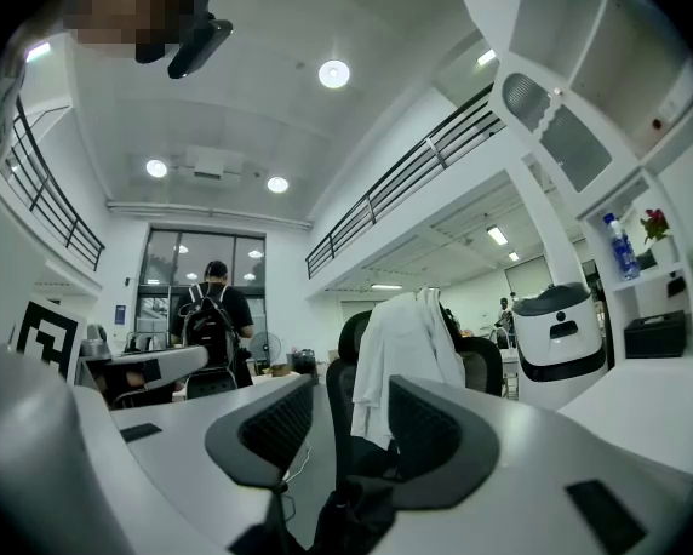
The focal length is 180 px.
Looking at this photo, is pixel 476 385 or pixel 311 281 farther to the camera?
pixel 311 281

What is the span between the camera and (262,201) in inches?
197.25

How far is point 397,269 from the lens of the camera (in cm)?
469.3

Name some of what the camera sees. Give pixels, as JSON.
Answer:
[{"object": "bag", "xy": [343, 518]}, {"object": "white machine", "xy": [560, 336]}]

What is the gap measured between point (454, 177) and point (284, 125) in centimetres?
401.5

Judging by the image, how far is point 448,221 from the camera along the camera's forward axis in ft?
9.354

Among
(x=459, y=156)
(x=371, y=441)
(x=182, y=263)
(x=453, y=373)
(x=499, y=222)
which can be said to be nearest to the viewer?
(x=453, y=373)

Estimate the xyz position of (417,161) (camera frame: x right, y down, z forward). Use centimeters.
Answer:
(114.0, -189.8, 260.3)

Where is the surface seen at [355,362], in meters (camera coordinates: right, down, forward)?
(0.028, 0.267, 0.538)

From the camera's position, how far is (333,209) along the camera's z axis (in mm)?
4672

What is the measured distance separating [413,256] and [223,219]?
5.157m

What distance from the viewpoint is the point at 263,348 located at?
12.824 ft

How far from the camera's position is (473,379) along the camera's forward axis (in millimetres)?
373

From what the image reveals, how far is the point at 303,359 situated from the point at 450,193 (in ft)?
13.477

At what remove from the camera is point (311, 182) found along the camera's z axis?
5.231 meters

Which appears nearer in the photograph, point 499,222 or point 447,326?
point 447,326

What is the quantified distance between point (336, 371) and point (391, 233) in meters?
2.566

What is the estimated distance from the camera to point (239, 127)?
3.278m
